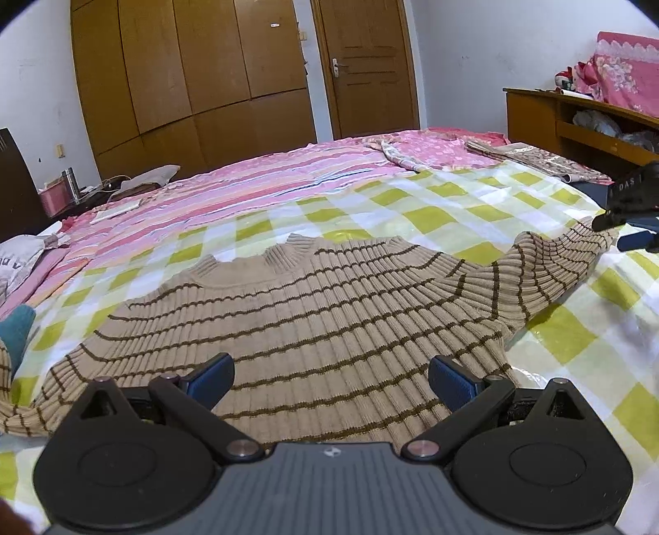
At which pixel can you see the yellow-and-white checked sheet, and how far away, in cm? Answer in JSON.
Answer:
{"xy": [433, 214], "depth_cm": 38.5}

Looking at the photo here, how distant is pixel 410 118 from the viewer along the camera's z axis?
8.912 feet

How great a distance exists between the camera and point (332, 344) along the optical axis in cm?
22.9

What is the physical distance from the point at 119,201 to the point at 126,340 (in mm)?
1121

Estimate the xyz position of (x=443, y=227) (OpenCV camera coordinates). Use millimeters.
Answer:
(137, -72, 356)

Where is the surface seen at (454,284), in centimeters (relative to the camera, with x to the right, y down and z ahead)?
(10.3, -0.2, 24.4)

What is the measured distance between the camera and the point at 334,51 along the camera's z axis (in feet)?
7.164

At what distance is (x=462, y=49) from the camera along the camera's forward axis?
1.799 m

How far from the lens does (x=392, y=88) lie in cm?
250.2

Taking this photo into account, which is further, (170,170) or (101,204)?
(170,170)

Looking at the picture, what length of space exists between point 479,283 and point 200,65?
7.452 feet

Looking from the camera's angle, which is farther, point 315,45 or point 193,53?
point 315,45

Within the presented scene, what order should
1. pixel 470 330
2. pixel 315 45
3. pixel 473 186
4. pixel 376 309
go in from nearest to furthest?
pixel 470 330 < pixel 376 309 < pixel 473 186 < pixel 315 45

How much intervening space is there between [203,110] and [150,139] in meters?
0.438

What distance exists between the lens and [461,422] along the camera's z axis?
0.069 meters

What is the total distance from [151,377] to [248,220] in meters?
0.335

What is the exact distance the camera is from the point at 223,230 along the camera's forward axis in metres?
0.476

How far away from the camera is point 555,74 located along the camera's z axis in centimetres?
113.5
